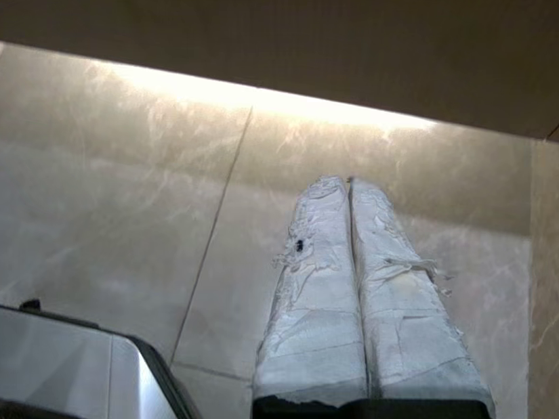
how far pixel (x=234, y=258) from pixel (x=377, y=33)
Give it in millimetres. Around 380mm, point to point.
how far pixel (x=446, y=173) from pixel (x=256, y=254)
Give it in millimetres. Around 343mm, point to point.
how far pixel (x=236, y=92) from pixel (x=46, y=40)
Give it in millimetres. Around 301mm, point to point.
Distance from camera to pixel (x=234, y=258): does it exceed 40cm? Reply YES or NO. YES
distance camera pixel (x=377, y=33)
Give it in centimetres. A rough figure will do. Around 48cm.
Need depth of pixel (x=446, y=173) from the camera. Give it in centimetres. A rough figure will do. Depth: 72cm.
